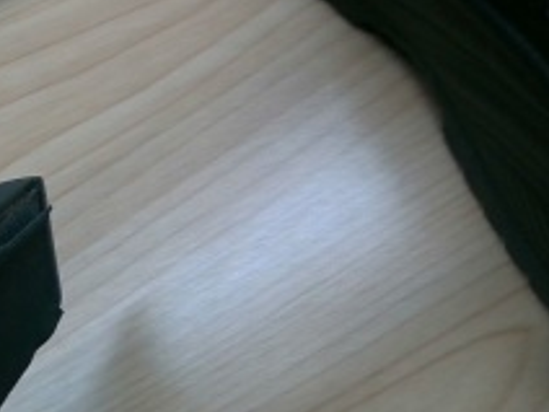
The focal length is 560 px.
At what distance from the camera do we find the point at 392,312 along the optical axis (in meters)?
0.120

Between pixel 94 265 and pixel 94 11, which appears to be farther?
pixel 94 11

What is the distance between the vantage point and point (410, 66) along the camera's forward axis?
14.5cm

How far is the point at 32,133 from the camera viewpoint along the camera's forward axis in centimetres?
13.9

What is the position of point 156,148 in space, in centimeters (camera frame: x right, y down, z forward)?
(-2.8, -1.4, 13.7)

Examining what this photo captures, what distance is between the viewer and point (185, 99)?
0.467ft

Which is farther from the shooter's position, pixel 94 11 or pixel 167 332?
pixel 94 11

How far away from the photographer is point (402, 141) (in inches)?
5.37

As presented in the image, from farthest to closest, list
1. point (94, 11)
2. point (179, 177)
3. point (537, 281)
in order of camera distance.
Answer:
point (94, 11) > point (179, 177) > point (537, 281)

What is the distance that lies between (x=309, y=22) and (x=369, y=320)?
0.082 meters

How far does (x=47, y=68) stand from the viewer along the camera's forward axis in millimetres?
147

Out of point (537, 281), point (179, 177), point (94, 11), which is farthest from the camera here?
point (94, 11)

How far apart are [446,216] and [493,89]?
1.27 inches

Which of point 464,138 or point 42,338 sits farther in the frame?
point 464,138

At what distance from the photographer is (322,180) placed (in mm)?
133

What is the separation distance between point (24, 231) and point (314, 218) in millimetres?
65

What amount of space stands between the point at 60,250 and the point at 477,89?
96 millimetres

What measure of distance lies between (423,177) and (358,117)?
22mm

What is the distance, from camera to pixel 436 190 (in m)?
0.131

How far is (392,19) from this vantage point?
0.140m

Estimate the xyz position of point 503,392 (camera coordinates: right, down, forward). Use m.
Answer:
(0.047, 0.038, 0.112)

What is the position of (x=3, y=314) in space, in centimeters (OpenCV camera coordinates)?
(-3.7, 1.5, 7.8)

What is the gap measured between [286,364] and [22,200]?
61 mm
